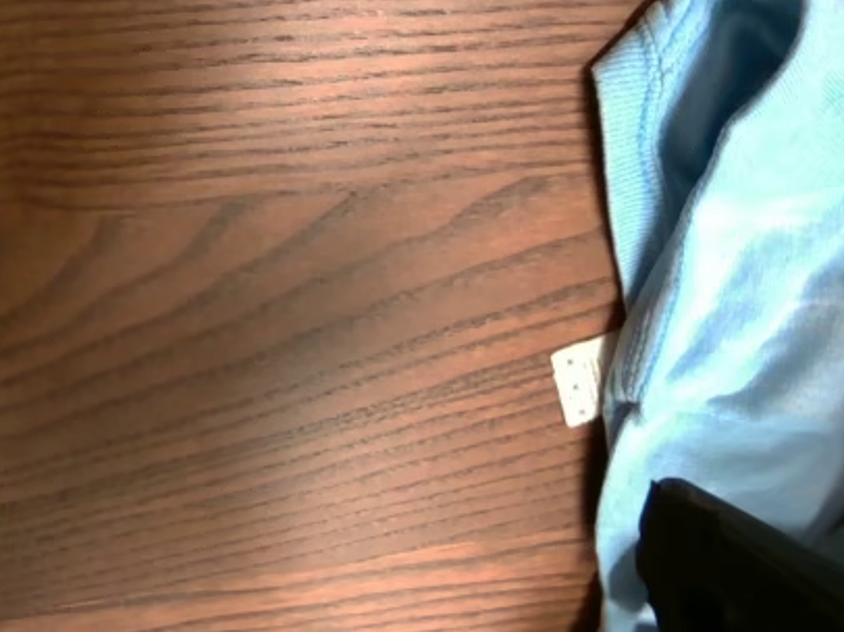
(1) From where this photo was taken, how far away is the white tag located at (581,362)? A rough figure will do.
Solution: It's 8 inches away.
